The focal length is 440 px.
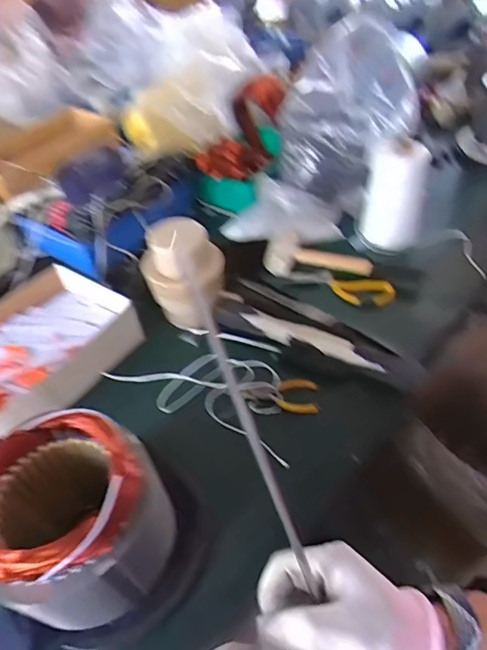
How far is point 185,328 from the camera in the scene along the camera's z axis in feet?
2.300

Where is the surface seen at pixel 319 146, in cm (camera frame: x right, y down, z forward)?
(13.7, -32.2, 80.6)

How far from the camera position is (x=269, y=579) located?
0.300 meters

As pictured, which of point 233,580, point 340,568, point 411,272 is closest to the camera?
point 340,568

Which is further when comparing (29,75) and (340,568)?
(29,75)

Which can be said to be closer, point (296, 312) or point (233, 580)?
point (233, 580)

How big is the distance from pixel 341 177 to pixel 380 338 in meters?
0.345

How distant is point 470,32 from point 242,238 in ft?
3.583

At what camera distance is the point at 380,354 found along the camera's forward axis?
0.606 meters

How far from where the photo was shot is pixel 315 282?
74.7 centimetres

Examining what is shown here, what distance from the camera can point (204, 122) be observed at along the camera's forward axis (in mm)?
968

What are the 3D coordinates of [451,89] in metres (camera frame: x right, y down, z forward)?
(0.679, -0.769, 1.447)

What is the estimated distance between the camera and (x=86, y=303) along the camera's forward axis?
715 mm

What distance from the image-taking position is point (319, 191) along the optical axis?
0.850 metres

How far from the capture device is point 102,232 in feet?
2.500

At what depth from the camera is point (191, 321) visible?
68.1 cm

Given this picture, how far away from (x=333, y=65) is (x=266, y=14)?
172.2 centimetres

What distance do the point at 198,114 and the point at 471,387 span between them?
895 millimetres

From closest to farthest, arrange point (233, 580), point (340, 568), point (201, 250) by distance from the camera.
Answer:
point (340, 568)
point (233, 580)
point (201, 250)

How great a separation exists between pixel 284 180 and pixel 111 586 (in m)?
0.709

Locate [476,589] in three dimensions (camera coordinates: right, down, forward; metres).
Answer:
(0.188, 0.213, 0.344)

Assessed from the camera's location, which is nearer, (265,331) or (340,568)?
(340,568)

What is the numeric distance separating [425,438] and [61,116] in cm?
107.0
